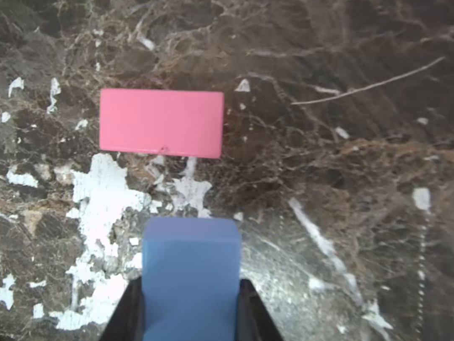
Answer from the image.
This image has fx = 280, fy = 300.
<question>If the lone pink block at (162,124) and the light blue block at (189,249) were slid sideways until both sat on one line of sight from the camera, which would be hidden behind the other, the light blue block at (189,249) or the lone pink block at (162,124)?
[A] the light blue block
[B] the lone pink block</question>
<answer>B</answer>
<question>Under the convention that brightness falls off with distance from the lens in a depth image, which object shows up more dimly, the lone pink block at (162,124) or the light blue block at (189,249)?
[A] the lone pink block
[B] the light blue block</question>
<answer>A</answer>
